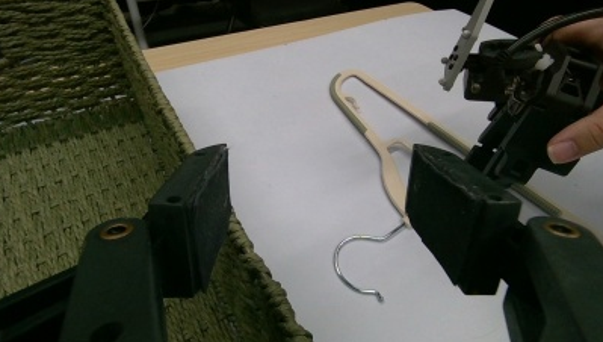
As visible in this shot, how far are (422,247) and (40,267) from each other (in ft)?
0.933

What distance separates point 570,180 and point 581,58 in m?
0.173

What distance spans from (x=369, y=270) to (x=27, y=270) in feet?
0.792

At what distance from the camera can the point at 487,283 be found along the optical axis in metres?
0.079

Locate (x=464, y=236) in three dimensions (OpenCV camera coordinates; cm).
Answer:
(3.9, 1.6, 7.8)

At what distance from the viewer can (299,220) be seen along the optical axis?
277 mm

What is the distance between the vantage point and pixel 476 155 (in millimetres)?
301

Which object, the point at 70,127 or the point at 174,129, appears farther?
the point at 70,127

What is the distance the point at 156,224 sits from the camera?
2.91 inches

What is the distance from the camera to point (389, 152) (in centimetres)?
34.6

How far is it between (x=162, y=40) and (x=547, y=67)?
5.887 ft

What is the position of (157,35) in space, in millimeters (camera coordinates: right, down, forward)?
(-746, -704, 1690)

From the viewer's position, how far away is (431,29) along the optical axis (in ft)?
1.860

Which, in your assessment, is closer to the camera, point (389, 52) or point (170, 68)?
point (170, 68)

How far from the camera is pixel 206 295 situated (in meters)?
0.221

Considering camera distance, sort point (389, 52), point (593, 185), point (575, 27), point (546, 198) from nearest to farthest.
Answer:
point (575, 27) < point (546, 198) < point (593, 185) < point (389, 52)

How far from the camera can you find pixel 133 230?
71 millimetres
